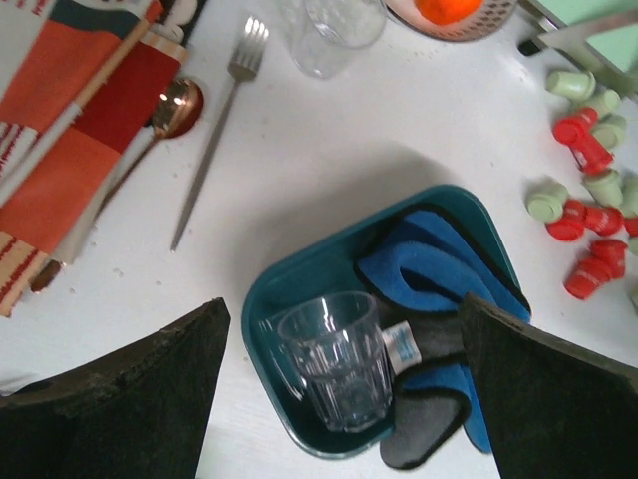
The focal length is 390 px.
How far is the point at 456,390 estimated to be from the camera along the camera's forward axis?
307mm

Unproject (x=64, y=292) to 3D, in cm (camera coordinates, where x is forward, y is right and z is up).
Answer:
(31.1, -20.6, -4.2)

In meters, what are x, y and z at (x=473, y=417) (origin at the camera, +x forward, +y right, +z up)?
(0.349, 0.138, -0.159)

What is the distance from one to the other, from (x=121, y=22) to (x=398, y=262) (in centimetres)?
29.4

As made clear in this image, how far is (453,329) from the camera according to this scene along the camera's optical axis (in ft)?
1.076

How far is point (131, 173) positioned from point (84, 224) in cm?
5.7

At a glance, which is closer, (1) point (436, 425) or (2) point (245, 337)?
(2) point (245, 337)

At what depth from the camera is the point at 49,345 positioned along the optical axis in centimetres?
30.6

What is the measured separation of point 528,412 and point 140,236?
315 millimetres

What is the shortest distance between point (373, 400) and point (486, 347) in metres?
0.217

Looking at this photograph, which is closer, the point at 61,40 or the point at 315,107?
the point at 61,40

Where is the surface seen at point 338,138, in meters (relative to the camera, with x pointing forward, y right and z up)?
(0.389, 0.019, 0.102)

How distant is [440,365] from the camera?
0.312 metres

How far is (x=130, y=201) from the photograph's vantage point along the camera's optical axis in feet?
1.080

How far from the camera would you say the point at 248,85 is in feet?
1.198

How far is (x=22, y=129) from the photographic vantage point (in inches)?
11.11

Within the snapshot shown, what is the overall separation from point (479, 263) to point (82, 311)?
0.353 metres

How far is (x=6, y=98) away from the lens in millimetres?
287

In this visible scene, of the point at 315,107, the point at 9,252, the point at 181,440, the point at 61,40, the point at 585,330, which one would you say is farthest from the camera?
the point at 585,330

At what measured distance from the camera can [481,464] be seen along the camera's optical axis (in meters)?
0.411

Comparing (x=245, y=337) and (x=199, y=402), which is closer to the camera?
(x=199, y=402)

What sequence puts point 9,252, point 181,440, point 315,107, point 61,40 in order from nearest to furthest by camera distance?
1. point 181,440
2. point 9,252
3. point 61,40
4. point 315,107

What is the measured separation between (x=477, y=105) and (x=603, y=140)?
0.175m
